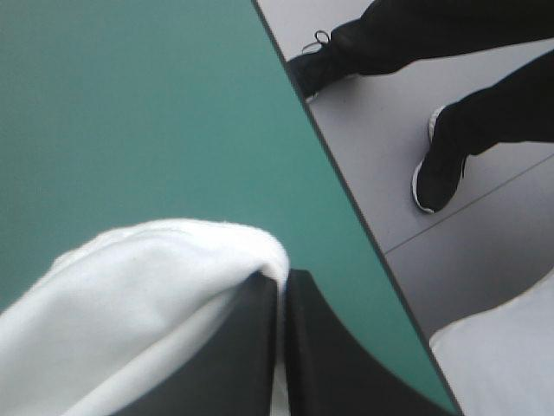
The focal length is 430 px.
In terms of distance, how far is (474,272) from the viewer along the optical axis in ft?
2.856

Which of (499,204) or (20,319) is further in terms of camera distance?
(499,204)

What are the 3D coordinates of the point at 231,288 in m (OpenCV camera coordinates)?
(-0.012, 0.027, 0.117)

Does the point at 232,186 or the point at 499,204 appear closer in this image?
the point at 232,186

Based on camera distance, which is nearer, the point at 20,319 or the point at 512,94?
the point at 20,319

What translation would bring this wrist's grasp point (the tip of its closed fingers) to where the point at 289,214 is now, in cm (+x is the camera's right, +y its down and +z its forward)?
(0.3, -2.3, 3.0)

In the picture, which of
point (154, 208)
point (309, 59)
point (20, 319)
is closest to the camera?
point (20, 319)

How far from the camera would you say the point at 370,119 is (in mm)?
871

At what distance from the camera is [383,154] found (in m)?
0.864

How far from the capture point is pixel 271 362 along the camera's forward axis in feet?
0.280

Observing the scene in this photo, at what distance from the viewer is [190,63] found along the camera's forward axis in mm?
158

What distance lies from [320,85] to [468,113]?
0.854 ft

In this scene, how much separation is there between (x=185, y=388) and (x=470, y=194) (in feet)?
3.070

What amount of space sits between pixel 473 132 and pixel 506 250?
31.7 centimetres

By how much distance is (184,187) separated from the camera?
5.75 inches

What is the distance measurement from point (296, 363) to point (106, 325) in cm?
6.0

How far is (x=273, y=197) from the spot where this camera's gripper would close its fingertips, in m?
0.042

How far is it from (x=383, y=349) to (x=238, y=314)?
7.6 centimetres

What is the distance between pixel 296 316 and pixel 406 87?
0.886 m

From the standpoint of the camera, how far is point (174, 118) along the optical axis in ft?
0.496

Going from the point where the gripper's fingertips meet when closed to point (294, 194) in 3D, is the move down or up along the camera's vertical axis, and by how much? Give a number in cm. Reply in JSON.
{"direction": "up", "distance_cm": 3.0}

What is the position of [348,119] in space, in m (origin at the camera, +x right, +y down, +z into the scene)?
(0.145, -0.138, 0.860)

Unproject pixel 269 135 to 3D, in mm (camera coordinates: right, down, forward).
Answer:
(-2, -20, 160)

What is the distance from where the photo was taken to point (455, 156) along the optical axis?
809mm

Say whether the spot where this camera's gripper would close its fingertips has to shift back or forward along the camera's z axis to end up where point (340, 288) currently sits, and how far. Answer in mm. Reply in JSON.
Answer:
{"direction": "forward", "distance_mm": 27}

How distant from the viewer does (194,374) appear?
2.76 inches

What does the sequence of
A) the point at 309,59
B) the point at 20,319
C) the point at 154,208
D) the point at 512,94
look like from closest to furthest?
1. the point at 20,319
2. the point at 154,208
3. the point at 512,94
4. the point at 309,59
